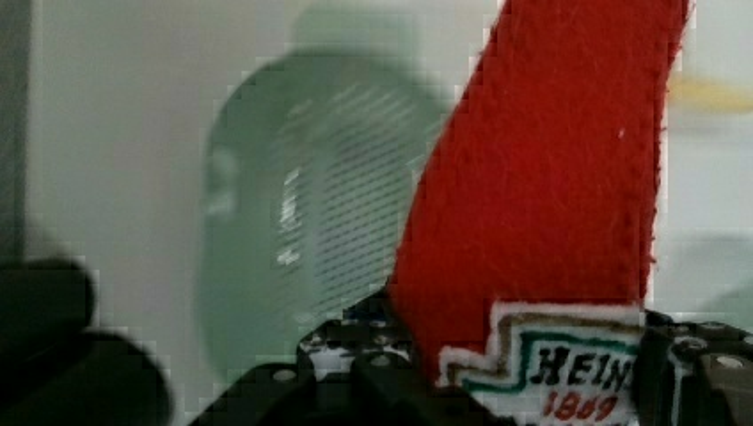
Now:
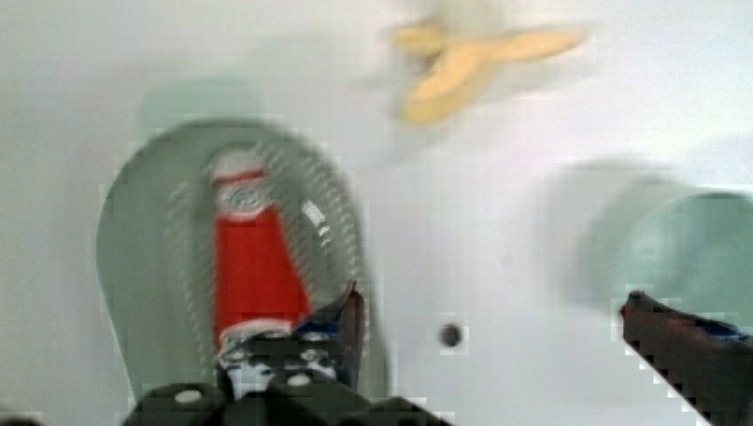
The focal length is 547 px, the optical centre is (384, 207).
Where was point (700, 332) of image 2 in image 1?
on the gripper
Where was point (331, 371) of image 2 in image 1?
on the gripper
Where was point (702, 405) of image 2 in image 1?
on the gripper
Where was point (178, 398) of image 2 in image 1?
on the gripper
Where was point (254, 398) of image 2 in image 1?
on the gripper
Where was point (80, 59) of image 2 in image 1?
out of view
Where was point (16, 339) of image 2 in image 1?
out of view
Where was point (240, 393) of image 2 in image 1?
on the gripper
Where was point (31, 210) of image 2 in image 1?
out of view
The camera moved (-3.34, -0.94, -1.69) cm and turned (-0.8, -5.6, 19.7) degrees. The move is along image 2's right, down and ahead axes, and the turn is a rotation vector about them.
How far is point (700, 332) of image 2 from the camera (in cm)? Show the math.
Match in image 1: it moves with the camera, so can't triangulate
Depth ≈ 13.3 cm
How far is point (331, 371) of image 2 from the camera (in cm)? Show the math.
Match in image 1: it moves with the camera, so can't triangulate
Depth ≈ 10.8 cm
